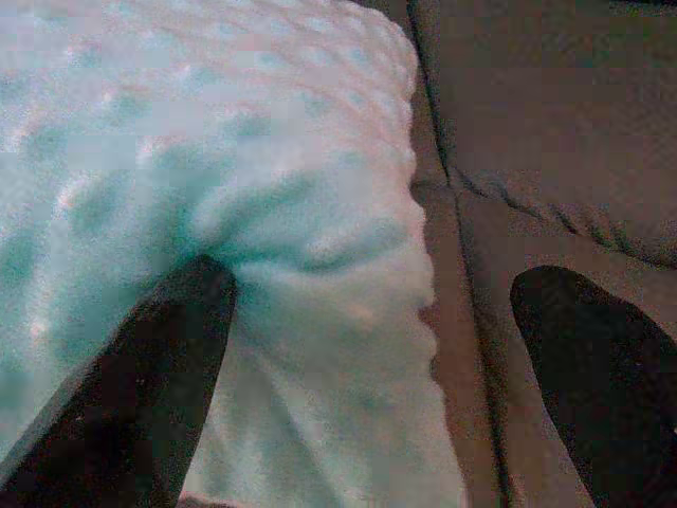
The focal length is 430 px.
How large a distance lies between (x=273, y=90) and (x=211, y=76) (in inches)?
0.62

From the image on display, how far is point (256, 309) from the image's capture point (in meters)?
0.101

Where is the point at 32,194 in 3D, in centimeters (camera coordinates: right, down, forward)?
(-6.3, -1.1, 8.6)

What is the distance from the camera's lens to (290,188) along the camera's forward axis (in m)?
0.095

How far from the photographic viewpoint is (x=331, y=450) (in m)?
0.110

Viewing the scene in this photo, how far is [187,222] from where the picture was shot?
93 millimetres

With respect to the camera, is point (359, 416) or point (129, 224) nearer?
point (129, 224)

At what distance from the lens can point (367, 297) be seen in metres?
0.100

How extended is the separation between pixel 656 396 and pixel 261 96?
0.097 meters

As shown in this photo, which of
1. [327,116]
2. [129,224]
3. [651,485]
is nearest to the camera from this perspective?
[651,485]

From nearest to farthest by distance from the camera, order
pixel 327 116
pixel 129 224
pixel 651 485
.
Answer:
pixel 651 485 → pixel 129 224 → pixel 327 116

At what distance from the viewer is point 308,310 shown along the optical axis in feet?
0.325

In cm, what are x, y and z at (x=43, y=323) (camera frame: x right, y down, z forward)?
(-6.1, 1.5, 8.7)

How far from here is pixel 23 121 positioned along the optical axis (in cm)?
8.9

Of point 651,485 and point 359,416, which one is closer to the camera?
point 651,485

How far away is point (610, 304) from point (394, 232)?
0.046 metres

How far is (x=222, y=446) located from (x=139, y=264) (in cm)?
5.3

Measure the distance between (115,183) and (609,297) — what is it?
101mm

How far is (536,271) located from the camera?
0.337 ft

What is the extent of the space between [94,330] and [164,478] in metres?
0.039

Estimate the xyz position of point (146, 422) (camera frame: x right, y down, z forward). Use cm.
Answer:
(-2.8, 2.5, 6.1)

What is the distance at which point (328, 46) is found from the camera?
16.5 cm
